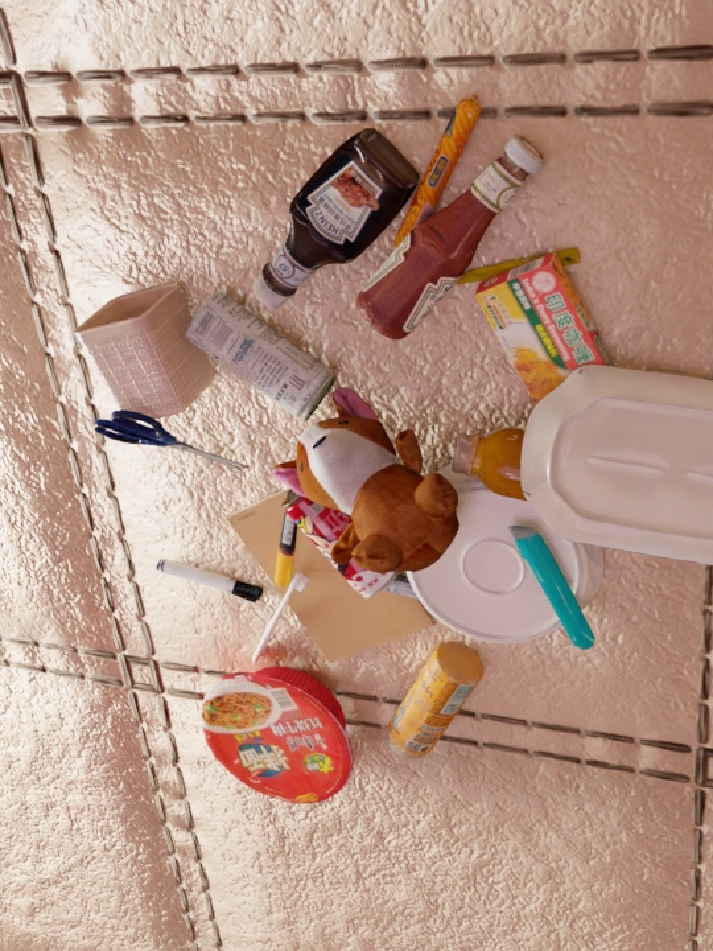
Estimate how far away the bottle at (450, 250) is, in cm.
105.1
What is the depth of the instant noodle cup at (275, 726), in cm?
143.3
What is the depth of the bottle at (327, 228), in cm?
110.4
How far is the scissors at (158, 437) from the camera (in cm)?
126.0
